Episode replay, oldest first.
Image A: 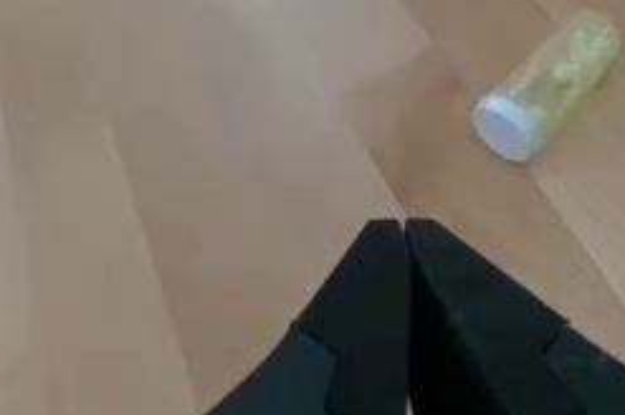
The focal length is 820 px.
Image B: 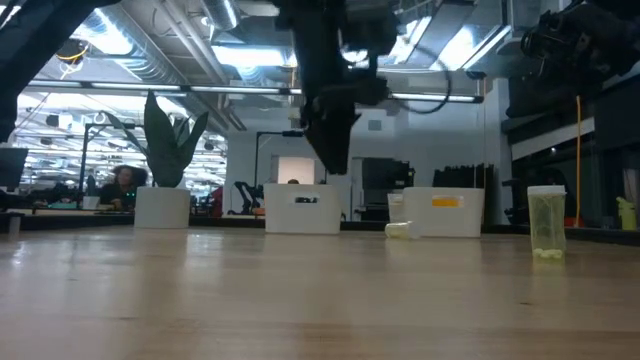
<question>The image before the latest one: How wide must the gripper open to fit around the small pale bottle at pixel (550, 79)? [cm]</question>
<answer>approximately 2.6 cm</answer>
